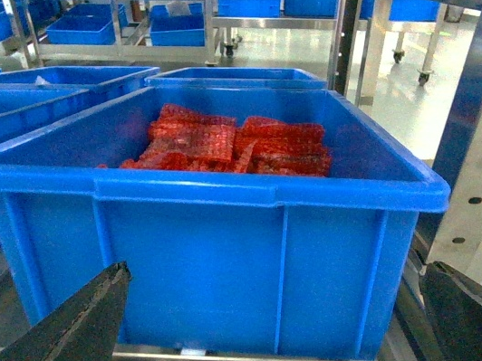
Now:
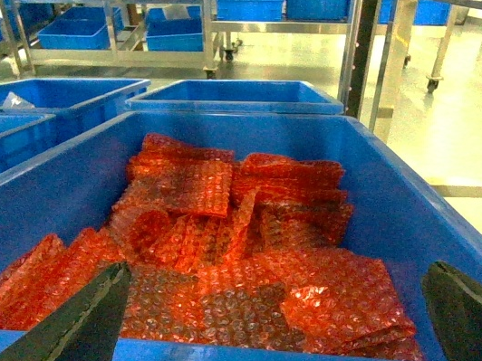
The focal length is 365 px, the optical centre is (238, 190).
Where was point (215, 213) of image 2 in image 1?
[221, 158]
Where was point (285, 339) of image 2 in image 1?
hidden
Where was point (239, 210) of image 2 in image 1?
[240, 158]
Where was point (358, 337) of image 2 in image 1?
hidden
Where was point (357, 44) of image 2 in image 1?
[342, 34]
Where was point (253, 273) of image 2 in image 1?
hidden
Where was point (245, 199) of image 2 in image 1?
[245, 150]
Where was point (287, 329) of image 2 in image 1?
hidden
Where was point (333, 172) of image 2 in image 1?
[316, 131]
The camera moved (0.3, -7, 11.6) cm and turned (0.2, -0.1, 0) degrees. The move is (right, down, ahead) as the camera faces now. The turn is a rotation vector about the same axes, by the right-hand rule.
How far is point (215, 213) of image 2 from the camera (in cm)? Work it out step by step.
Same point in image 1: (221, 158)
Lens distortion: small
Without the rotation = (221, 158) rotated by (-0.2, 0.1, 0) degrees = (222, 159)
Parallax in y = 159 - 213 = -54 px
Pixels from centre = 159 - 190 = -31 px
Depth = (focal length · move down - pixels from centre · move ahead) / parallax = (365 · (-7) - (-31) · 11.6) / (-54) = (-2555 - (-359.6)) / (-54) = -2195.4 / (-54) = 40.7 cm
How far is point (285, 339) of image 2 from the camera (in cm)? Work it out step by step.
Same point in image 1: hidden, so can't triangulate
Estimated depth ≈ 23.3 cm
